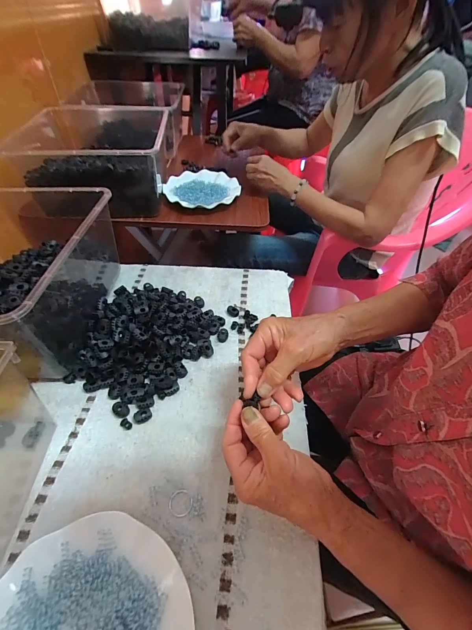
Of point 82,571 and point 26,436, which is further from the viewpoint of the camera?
point 26,436

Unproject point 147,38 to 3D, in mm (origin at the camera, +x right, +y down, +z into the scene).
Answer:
(-287, -904, 959)

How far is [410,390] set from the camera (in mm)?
297

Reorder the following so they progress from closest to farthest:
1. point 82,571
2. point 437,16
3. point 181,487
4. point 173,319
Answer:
point 82,571
point 181,487
point 173,319
point 437,16

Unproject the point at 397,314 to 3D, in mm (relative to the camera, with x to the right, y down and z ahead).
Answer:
(201, -1, 365)

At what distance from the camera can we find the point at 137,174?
1.966 feet

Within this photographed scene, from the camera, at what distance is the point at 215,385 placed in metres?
0.41

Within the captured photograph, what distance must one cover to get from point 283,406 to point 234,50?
1310mm

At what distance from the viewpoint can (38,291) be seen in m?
0.31

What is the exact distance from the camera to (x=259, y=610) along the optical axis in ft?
0.86

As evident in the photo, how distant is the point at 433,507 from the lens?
25.9 centimetres

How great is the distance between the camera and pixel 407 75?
1.827ft

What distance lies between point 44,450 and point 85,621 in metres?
0.17

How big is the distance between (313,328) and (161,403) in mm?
225

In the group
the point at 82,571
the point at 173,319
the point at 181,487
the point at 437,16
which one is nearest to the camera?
the point at 82,571

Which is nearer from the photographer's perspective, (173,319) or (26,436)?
(26,436)

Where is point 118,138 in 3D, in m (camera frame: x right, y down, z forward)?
(-0.378, -0.566, 0.945)

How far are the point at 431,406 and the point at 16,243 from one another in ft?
2.70

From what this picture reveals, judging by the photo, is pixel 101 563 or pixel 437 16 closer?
pixel 101 563

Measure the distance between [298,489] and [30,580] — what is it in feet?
0.82

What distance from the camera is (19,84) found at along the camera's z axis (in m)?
0.66

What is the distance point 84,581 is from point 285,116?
139.1 centimetres

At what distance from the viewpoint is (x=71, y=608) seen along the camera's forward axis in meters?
0.26
